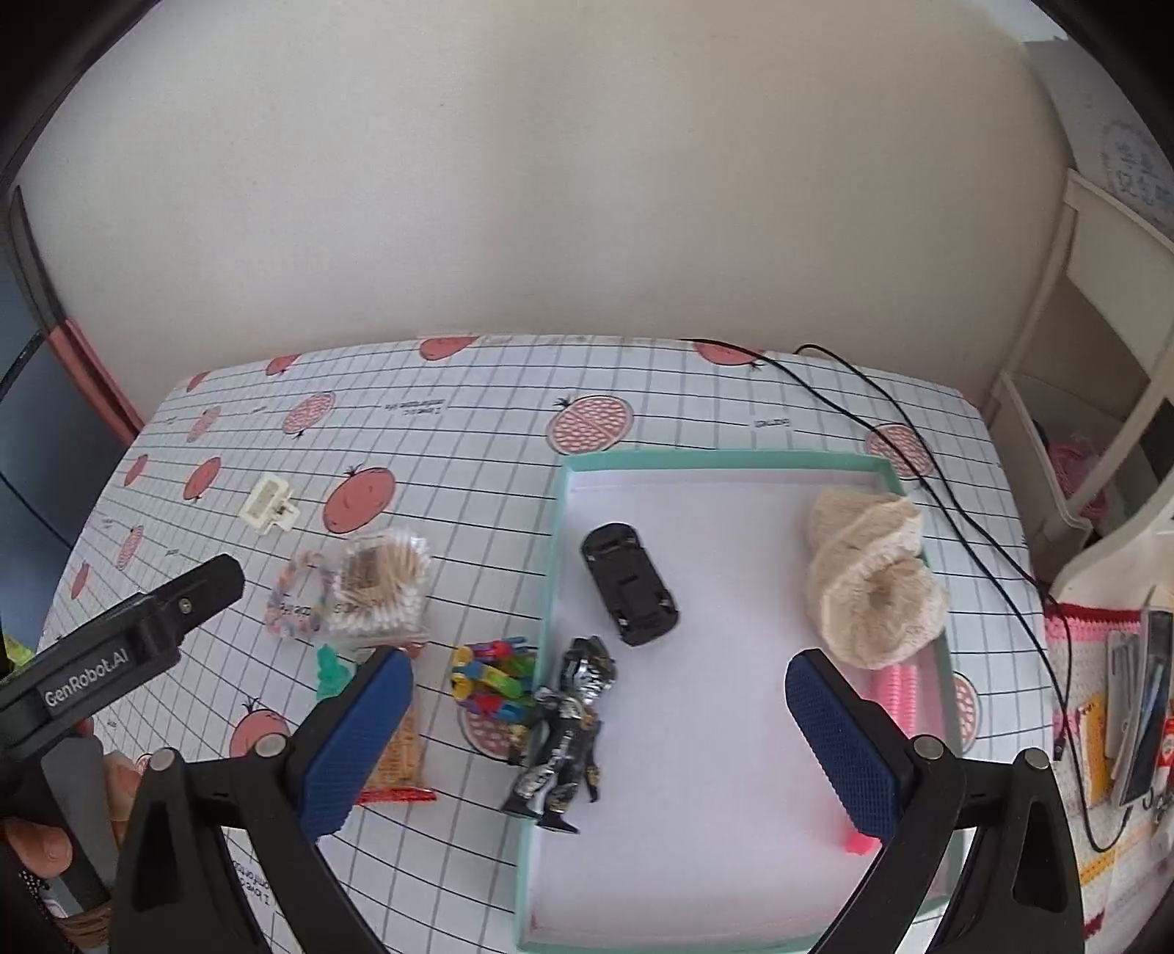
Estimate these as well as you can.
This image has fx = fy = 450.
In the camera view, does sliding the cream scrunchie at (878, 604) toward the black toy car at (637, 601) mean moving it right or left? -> left
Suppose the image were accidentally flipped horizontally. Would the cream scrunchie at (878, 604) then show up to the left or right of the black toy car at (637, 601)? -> left
